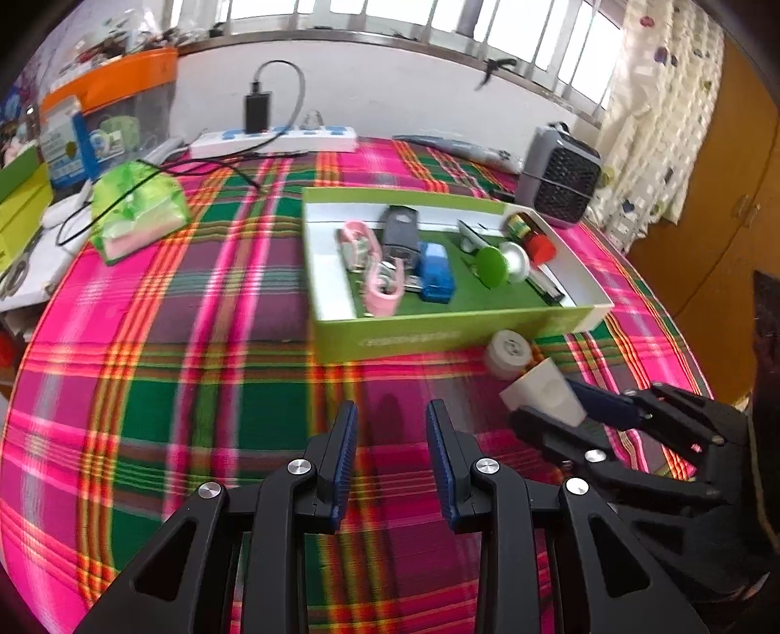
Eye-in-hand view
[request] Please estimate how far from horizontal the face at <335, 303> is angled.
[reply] 2°
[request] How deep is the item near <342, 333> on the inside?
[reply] 3.4 cm
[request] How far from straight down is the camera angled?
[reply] 43°
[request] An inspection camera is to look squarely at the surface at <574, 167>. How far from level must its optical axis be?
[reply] 5°
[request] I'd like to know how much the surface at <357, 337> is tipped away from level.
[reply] 89°
